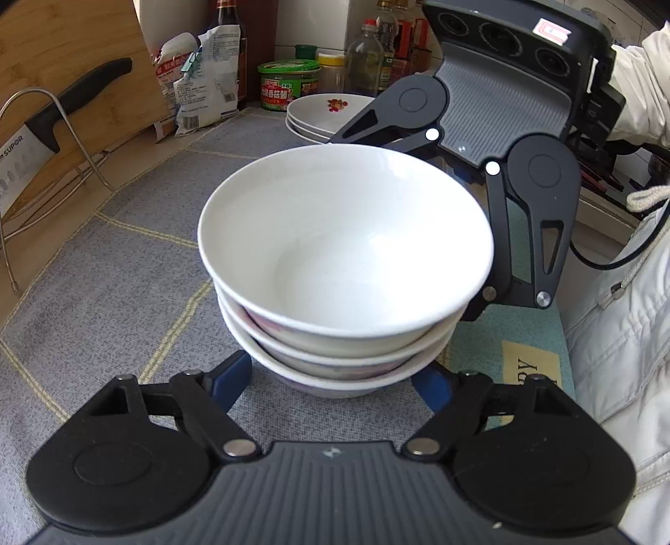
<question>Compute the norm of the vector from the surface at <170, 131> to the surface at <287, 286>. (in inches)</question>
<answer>14.8 inches.</answer>
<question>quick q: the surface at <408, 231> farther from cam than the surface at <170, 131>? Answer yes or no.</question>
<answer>No.</answer>
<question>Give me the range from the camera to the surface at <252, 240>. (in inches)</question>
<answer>5.3 inches.</answer>
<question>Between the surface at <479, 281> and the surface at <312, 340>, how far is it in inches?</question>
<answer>2.1 inches.</answer>
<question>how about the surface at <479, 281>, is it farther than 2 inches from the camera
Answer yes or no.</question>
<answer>Yes.</answer>
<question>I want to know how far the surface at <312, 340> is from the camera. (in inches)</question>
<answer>3.2 inches.</answer>
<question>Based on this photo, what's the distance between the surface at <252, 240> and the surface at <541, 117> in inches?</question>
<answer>6.3 inches.</answer>
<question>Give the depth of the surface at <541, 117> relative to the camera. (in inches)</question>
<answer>4.7 inches.</answer>
